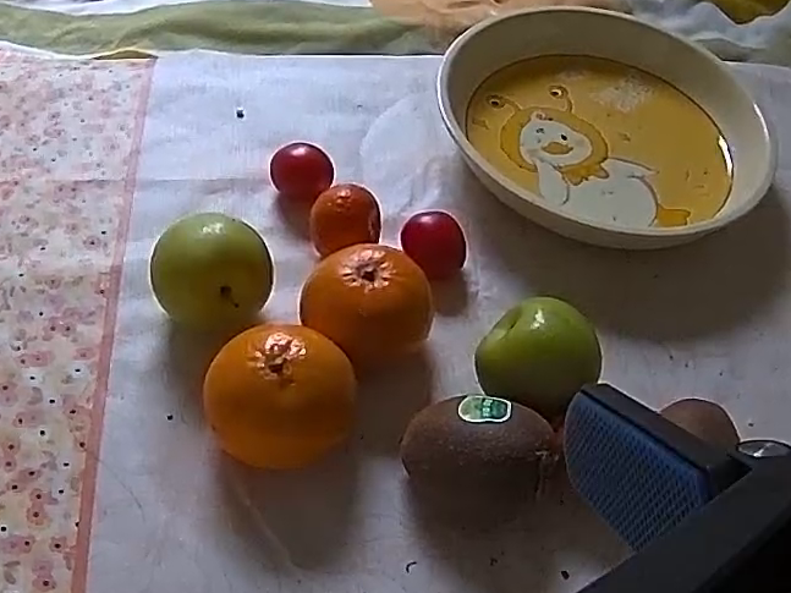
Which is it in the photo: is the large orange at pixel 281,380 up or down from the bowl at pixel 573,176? down
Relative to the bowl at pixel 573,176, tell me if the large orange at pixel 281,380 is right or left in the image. left
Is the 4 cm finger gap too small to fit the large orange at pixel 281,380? yes
